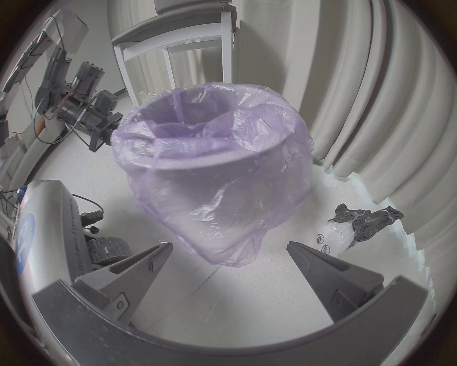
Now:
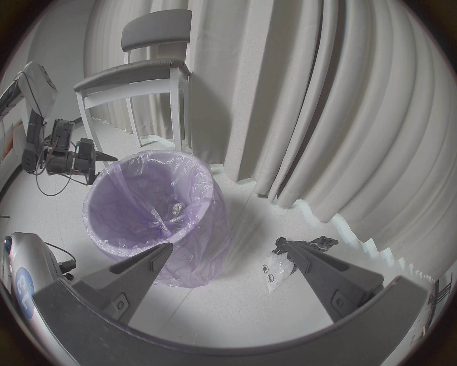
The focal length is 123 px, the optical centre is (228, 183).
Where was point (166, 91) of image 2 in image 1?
[217, 35]
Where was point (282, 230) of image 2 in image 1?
[337, 200]
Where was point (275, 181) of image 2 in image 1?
[335, 145]
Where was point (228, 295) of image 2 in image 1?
[275, 265]
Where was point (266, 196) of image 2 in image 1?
[321, 164]
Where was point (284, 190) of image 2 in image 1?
[343, 156]
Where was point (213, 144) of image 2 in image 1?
hidden
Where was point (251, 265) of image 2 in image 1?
[303, 234]
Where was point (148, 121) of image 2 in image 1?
[188, 84]
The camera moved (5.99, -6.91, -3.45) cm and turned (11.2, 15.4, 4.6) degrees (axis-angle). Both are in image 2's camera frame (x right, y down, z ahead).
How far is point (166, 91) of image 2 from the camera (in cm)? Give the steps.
Match in image 1: (217, 35)
Lens distortion: too large to triangulate
Depth by eye ~ 27.5 cm
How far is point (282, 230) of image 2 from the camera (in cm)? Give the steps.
Match in image 1: (337, 200)
Lens distortion: too large to triangulate
Depth by eye ~ 41.2 cm
